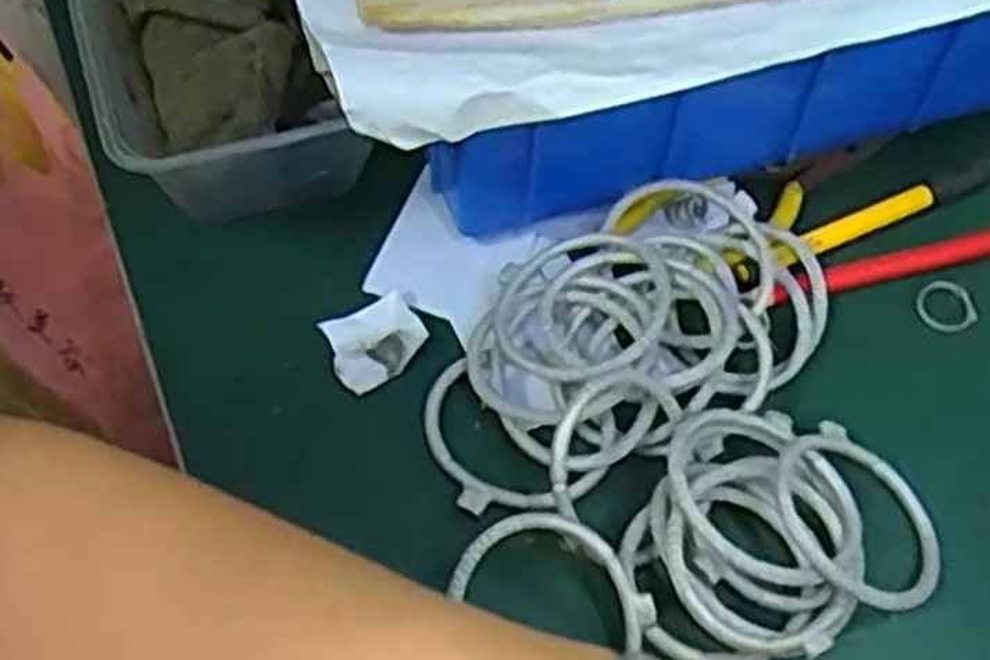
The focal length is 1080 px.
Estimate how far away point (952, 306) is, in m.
0.397
